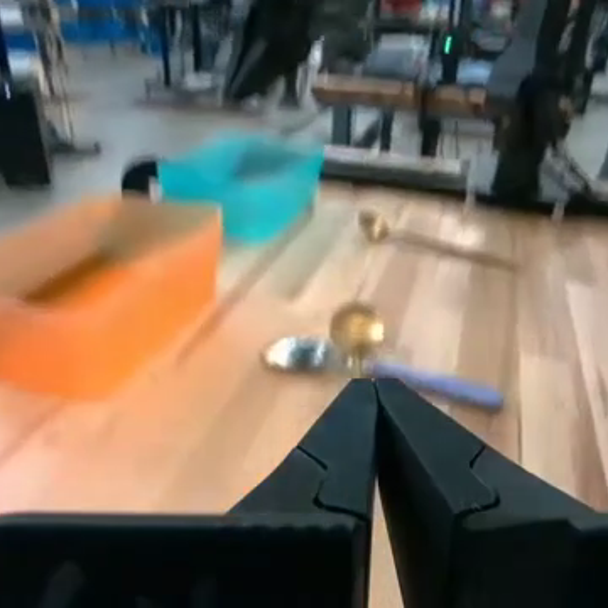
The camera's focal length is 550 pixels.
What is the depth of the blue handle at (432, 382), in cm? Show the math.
Real size ≈ 8.8 cm
Endpoints: (373, 365), (502, 402)
Size in the image = √((502 - 373)² + (402 - 365)²) = 134 px
Distance = focal length · real size / size in the image = 550 · 8.8 / 134 = 36.1 cm
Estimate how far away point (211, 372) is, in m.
0.37
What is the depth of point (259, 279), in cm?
49.0
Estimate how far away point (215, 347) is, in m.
0.39
